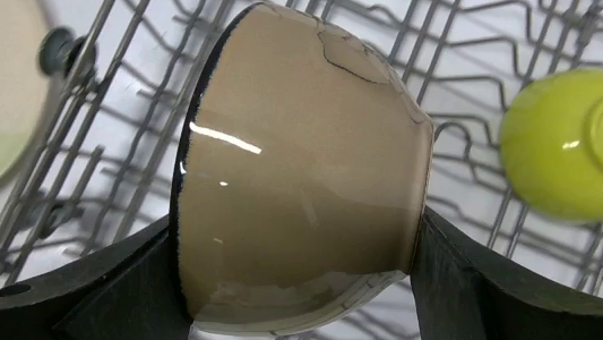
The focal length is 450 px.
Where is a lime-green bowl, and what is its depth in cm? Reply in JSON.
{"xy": [585, 133], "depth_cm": 27.0}
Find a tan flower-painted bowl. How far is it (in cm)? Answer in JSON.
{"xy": [301, 172], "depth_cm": 10.6}
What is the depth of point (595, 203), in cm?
28.1
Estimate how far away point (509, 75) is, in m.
0.334
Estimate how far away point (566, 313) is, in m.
0.061
